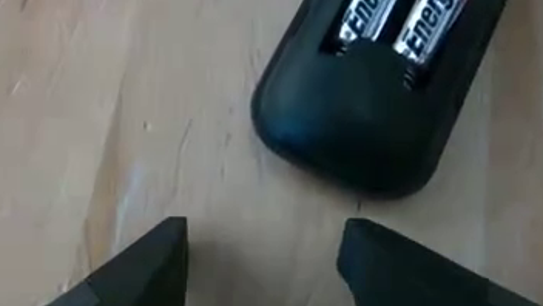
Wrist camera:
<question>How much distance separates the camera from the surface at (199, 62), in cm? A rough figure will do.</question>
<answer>I'd estimate 13 cm.</answer>
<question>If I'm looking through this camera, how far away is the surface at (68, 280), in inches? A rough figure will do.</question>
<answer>Approximately 4 in.</answer>
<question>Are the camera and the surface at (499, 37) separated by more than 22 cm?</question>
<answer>no</answer>
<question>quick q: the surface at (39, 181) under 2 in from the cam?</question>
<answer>no</answer>
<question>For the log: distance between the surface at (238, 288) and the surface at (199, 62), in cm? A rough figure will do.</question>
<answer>Around 6 cm.</answer>
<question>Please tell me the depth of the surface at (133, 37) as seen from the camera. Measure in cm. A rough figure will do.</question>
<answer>13 cm.</answer>
